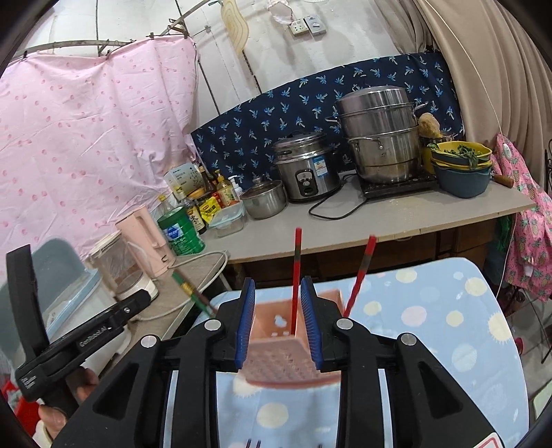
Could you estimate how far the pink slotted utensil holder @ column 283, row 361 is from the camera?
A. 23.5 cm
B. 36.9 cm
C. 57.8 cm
A. 23.5 cm
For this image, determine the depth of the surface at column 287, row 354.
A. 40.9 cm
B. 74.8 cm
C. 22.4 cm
C. 22.4 cm
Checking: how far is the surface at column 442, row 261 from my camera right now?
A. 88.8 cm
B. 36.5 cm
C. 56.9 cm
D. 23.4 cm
B. 36.5 cm
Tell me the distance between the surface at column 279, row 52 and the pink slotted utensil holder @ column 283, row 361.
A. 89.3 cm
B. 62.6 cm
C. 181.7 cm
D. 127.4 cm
D. 127.4 cm
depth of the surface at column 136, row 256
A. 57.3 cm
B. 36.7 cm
A. 57.3 cm
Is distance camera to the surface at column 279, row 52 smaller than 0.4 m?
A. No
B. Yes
A. No
